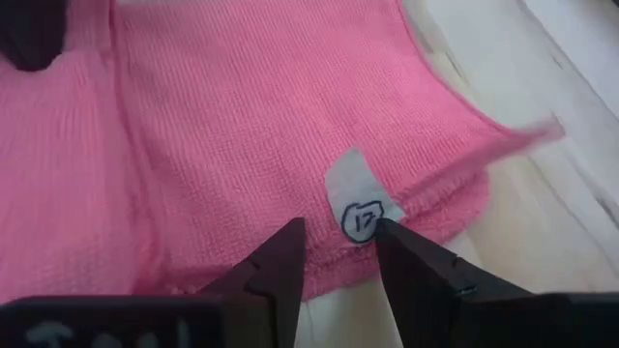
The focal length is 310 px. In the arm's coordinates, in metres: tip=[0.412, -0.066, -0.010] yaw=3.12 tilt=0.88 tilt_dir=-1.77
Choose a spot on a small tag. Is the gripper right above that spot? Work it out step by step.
Small tag: at (358, 201)
Where the gripper would land: (341, 229)
Gap right in the image ≈ 0.007 m
Gap up in the image ≈ 0.010 m
Image right, in the arm's axes = (cos(yaw), sin(yaw)) = (cos(3.12), sin(3.12)) = (-1.000, 0.022)
Image up, in the arm's axes = (-sin(yaw), cos(yaw)) = (-0.022, -1.000)
Move = gap right · image right + gap up · image up = 0.007 · (-1.000, 0.022) + 0.010 · (-0.022, -1.000) = (-0.007, -0.010) m
Goal = tip + move = (0.412, -0.066) + (-0.007, -0.010) = (0.405, -0.076) m
Length of the move = √((-0.007)² + (-0.010)²) = 0.012 m
Lined up (within 0.02 m)? 0.012 < 0.02, so yes
